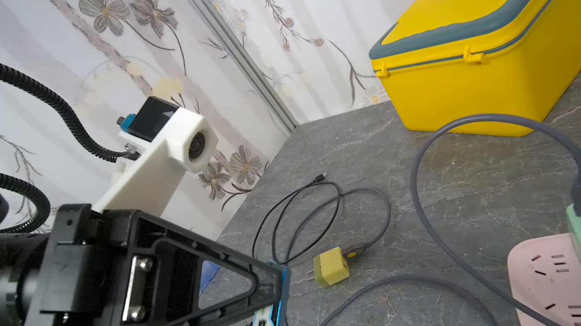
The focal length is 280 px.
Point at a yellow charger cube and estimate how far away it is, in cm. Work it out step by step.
Pixel: (332, 272)
Edges: (314, 275), (346, 260)
Size in the image = √((346 - 314)² + (275 - 260)²) = 35 px
Real size ≈ 4.8 cm
Distance from the camera = focal length · real size / size in the image = 280 · 4.8 / 35 = 38.4 cm
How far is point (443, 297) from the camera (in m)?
0.304
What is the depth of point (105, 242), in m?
0.140
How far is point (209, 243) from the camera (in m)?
0.145
